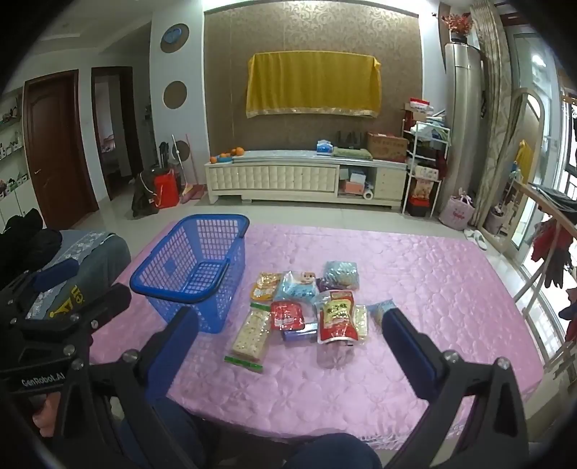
**Question:** What's the range from the camera to pixel (439, 186)? A rough figure will do. Reply in plain English.
**Answer:** The camera is separated from pixel (439, 186) by 1.5m.

**Question:** In this picture, how far from the camera is pixel (306, 175)? A rough figure will do. Reply in plain English.
**Answer:** Relative to the camera, pixel (306, 175) sits at a depth of 1.7m.

**Question:** What is the depth value of pixel (215, 315)? A rough figure will do. Reply in plain English.
**Answer:** Along the camera's viewing axis, pixel (215, 315) is 0.3m out.

**Question:** Next, the distance between pixel (212, 73) and pixel (187, 117). A rough figure will do. Reply in plain English.
**Answer:** The vector from pixel (212, 73) to pixel (187, 117) has a length of 0.5m.

**Question:** How far are pixel (317, 105) and pixel (215, 315) from each other? A rough figure will do. Reply in plain English.
**Answer:** The distance of pixel (317, 105) from pixel (215, 315) is about 1.8m.

**Question:** Depth to pixel (347, 206), please. A rough figure will do. Reply in plain English.
**Answer:** Relative to the camera, pixel (347, 206) sits at a depth of 1.8m.

